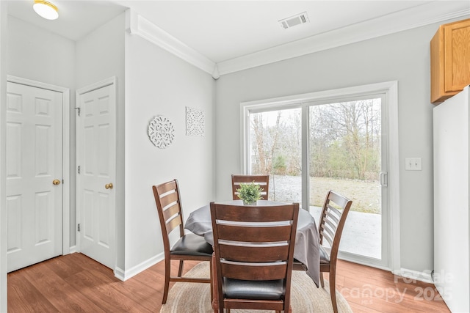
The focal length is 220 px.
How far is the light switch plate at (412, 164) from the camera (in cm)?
221.1
